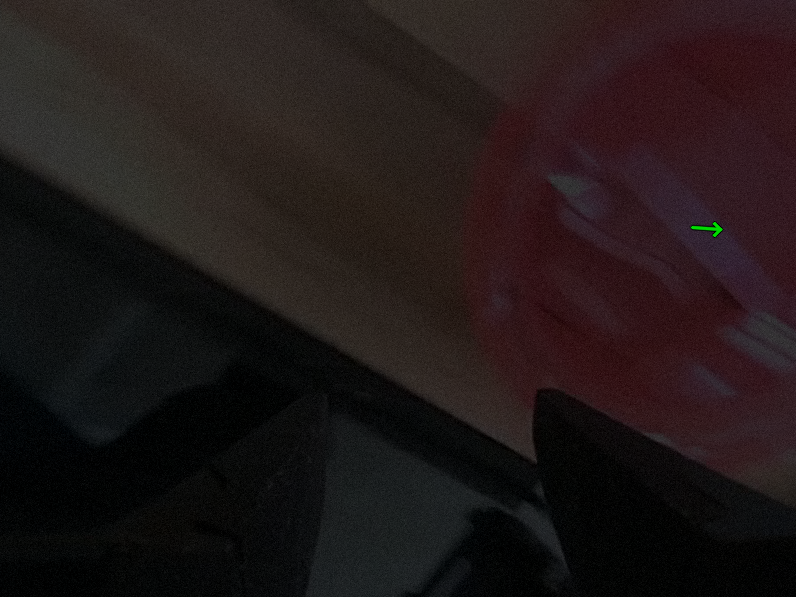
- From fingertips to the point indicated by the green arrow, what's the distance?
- The fingertips are 12.7 cm from the point indicated by the green arrow.
